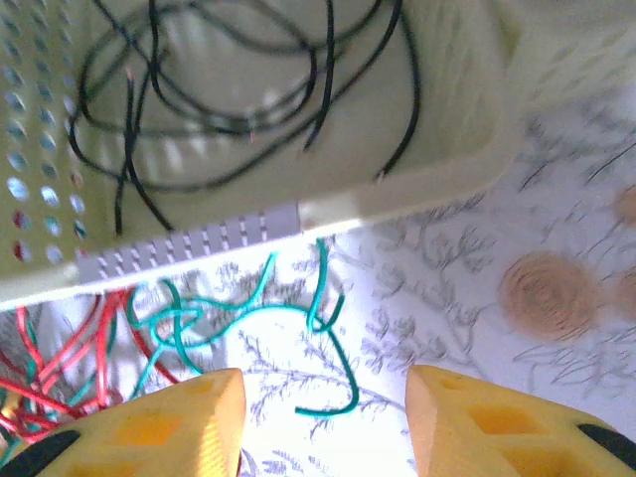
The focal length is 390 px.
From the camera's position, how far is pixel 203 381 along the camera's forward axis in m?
0.082

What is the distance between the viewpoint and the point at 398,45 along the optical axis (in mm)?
198

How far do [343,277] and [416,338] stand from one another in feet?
0.146

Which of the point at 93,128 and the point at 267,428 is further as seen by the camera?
the point at 93,128

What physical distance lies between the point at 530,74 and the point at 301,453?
0.186 m

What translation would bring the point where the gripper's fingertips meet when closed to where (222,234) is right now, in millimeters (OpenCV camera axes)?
(-31, -37, 25)

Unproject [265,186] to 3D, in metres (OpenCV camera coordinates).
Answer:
(-0.029, -0.027, 0.206)

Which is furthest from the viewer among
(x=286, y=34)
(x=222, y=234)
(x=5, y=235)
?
(x=286, y=34)

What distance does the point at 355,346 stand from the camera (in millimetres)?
186

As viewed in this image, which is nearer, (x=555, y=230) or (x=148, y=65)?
(x=555, y=230)

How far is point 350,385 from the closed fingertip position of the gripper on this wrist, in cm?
9.8

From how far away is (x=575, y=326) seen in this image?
0.539ft

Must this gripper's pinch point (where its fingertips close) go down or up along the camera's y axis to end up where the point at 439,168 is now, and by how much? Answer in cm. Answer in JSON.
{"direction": "up", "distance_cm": 5.5}

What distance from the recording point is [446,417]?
0.217ft

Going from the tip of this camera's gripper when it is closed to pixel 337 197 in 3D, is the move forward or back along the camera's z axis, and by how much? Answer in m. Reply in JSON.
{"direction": "forward", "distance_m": 0.018}

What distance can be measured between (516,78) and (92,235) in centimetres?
21.7

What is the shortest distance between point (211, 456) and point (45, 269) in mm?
103

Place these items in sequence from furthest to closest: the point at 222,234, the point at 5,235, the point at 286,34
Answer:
the point at 286,34, the point at 5,235, the point at 222,234

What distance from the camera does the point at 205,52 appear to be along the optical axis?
22.6cm

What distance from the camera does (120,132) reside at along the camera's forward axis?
231 millimetres

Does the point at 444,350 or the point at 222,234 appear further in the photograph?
the point at 444,350

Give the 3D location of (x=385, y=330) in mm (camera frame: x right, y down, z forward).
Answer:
(30, 44, 183)

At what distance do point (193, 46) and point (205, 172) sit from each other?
0.080m

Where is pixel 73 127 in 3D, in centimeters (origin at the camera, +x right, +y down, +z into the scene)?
(-13.9, -6.2, 21.6)

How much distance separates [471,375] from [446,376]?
0.337ft

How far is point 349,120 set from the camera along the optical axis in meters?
0.199

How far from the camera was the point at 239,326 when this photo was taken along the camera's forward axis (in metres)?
0.201
